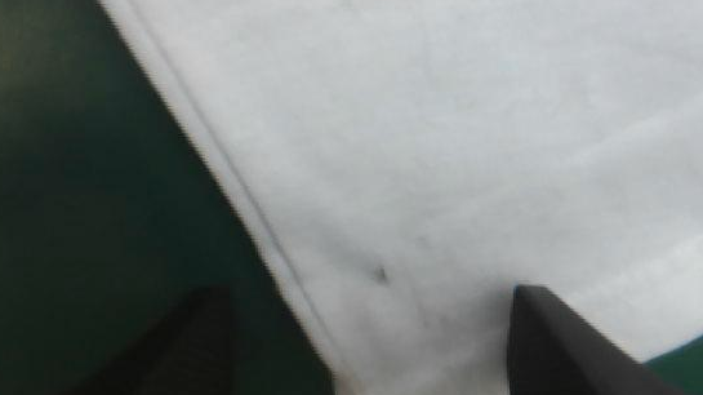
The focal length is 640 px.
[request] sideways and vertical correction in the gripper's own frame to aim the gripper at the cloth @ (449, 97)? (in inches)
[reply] It's 0.5 in right and 1.7 in up.
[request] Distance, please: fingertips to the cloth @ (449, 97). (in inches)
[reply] I'd put it at 1.8 in.
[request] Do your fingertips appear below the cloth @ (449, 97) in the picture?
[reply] Yes.
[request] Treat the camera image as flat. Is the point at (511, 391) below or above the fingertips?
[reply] The point at (511, 391) appears below the fingertips in the camera image.
